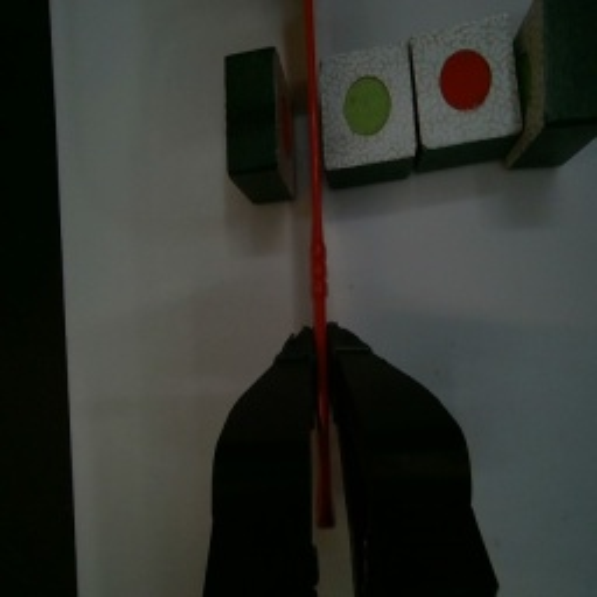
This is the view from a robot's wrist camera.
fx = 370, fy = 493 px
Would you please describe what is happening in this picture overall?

A black gripper is reaching in over a pale surface, with a long, thin red stick between its jaws. Beyond it are some dark green and white blocks that look like toy sushi rolls, with coloured circles on some of their faces. The lighting is rather dim.

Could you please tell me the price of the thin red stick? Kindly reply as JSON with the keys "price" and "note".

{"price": null, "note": "The photo doesn't show what the red stick cost, so I can't tell."}

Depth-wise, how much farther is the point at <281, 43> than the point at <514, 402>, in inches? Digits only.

1.0

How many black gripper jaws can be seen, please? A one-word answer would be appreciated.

Two

